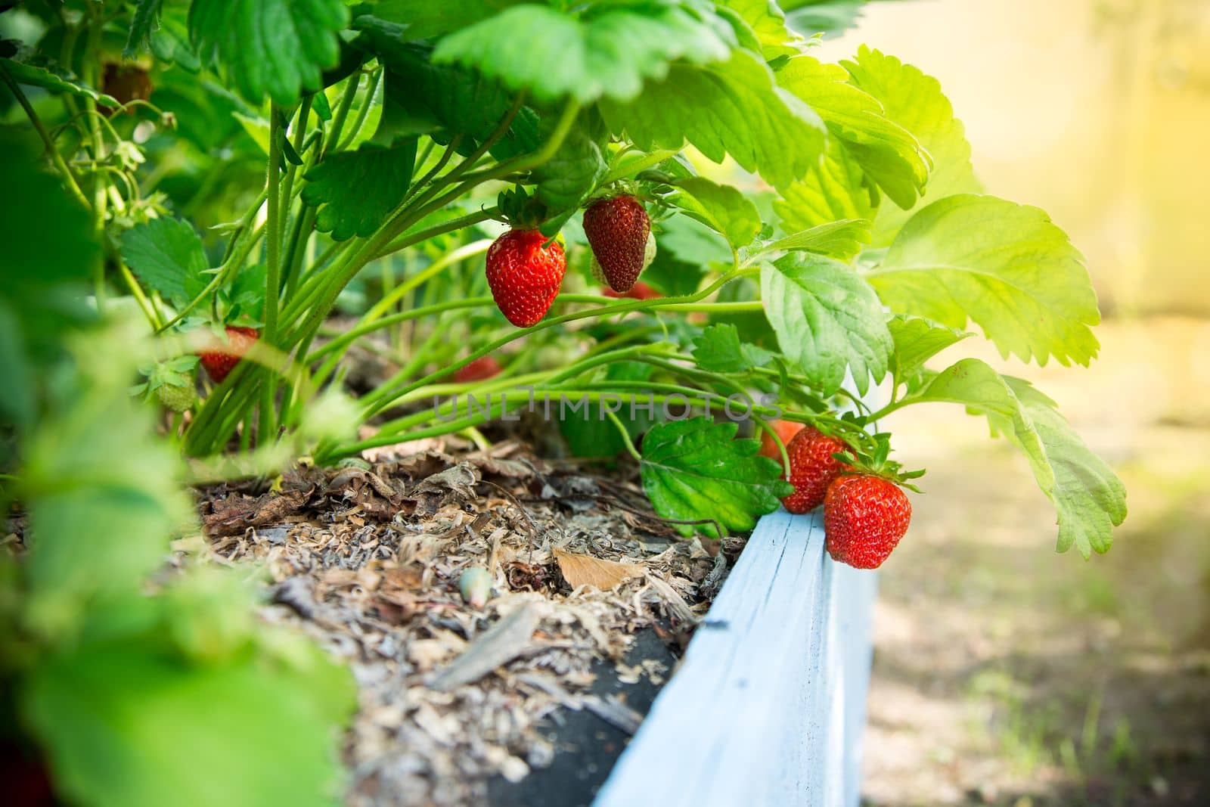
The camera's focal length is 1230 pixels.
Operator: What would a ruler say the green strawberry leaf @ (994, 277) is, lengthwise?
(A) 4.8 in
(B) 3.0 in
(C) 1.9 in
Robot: (B)
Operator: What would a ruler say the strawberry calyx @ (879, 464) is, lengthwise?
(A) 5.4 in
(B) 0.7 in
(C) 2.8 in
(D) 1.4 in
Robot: (D)
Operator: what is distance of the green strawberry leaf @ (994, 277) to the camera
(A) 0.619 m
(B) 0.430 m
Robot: (B)
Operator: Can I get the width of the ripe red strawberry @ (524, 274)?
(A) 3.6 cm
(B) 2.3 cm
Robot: (B)
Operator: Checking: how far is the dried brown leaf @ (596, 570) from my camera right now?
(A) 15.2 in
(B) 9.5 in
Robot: (A)
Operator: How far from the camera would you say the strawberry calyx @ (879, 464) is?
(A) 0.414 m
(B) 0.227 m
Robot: (A)
